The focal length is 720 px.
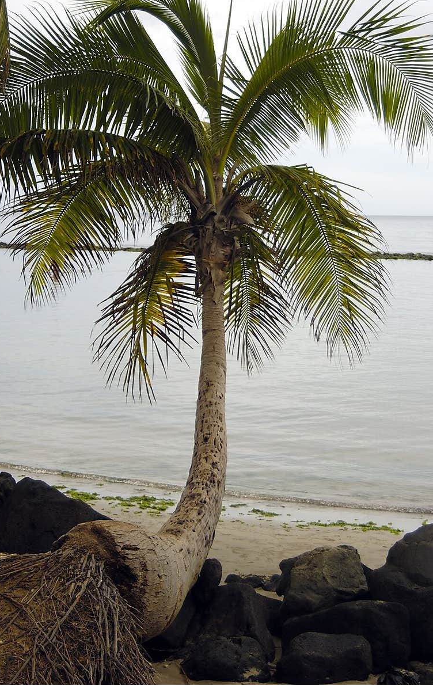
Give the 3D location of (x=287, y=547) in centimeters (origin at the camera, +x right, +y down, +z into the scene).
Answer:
(80, 232, 823)

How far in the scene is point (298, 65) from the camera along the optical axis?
688 cm

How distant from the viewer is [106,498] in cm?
1017

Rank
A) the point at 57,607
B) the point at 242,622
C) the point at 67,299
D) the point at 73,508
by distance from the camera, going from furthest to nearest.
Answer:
the point at 67,299
the point at 73,508
the point at 242,622
the point at 57,607

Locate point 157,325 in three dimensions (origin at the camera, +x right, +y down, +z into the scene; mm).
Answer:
(-740, -214, 9046)

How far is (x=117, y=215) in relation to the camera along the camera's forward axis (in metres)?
7.88

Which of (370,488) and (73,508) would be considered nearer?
(73,508)

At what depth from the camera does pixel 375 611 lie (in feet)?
18.3

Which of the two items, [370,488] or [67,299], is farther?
[67,299]

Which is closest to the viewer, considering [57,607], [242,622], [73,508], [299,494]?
[57,607]

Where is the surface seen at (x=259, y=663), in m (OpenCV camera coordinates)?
(0.32, 2.38, 5.42)

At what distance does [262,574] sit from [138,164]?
4.25 meters

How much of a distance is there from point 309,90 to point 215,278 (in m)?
2.13

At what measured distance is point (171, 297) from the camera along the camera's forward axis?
764 cm

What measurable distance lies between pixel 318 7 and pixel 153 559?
511 cm

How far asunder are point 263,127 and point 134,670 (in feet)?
17.1

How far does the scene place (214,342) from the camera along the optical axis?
7.06 metres

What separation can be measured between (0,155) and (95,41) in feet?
5.01

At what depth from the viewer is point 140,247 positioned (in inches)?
2971

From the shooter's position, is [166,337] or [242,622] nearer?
[242,622]

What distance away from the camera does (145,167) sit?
6.55 m

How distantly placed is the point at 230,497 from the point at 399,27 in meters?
6.84

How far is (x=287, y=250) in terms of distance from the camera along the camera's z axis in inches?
284
